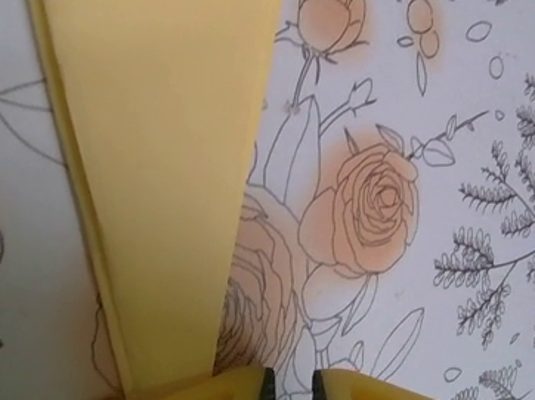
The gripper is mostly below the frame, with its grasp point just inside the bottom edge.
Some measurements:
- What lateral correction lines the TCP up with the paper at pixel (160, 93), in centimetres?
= left: 1.9
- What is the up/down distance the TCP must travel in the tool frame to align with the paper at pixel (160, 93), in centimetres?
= up: 4.8
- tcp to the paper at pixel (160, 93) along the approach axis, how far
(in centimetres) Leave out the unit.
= 0.9
